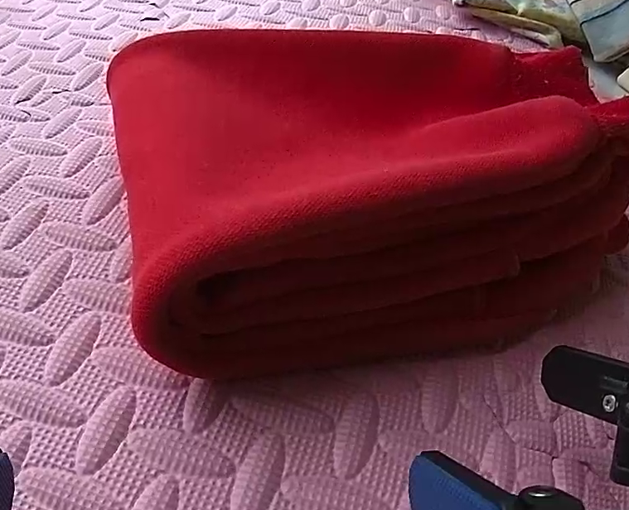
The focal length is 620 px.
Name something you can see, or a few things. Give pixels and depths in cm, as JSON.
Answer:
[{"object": "red garment", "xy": [359, 203], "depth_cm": 18.8}]

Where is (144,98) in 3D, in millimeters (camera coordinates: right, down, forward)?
(-68, -65, 240)

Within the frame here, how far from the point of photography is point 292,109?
24.9cm

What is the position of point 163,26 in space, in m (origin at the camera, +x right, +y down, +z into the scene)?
(-0.099, -0.160, 0.397)

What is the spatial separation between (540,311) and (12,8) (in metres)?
0.408

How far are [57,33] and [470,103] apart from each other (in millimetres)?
274

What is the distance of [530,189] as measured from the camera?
0.733 ft

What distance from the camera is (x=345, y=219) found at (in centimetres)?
18.8

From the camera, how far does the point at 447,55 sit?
0.273 metres

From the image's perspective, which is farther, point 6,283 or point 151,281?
point 6,283

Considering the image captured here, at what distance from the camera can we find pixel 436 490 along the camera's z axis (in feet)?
0.408

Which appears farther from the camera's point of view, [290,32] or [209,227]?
[290,32]

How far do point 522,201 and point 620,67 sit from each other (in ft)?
1.300

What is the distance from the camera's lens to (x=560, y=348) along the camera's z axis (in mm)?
188

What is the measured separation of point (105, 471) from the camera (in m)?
0.173

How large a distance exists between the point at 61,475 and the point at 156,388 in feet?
0.145

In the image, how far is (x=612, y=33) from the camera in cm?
48.3

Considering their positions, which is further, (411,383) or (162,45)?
(162,45)
